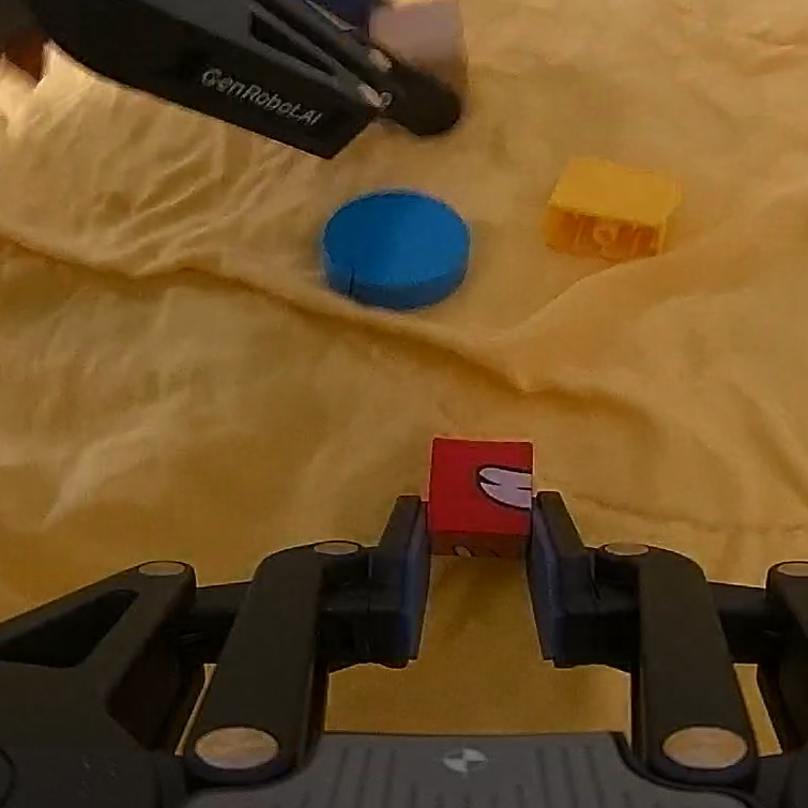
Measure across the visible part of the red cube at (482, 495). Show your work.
Real size ≈ 1.9 cm
Opposite edges: (427, 491), (531, 500)
Size in pixels = √((531 - 427)² + (500 - 491)²) = 104 px
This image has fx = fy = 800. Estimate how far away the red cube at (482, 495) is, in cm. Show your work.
Depth = focal length · real size / size in pixels = 800 · 1.9 / 104 = 14.6 cm
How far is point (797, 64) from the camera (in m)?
0.252
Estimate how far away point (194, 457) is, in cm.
18.4
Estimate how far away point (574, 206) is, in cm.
20.8
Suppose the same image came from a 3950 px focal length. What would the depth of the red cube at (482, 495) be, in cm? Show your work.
Depth = focal length · real size / size in pixels = 3950 · 1.9 / 104 = 72.2 cm
